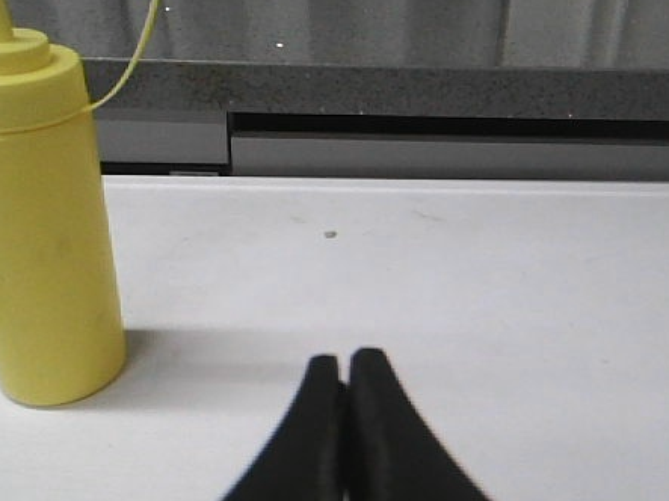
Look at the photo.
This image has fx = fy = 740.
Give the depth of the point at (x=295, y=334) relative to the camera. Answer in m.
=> Maybe 0.420 m.
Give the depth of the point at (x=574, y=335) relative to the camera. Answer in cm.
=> Around 42.0 cm.
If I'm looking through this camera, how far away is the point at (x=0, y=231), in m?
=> That's 0.315 m.
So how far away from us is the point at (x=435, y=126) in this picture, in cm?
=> It's about 59.0 cm away.
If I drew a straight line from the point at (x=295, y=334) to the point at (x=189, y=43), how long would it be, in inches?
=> Looks like 11.3 in.
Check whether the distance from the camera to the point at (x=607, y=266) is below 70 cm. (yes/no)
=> Yes.
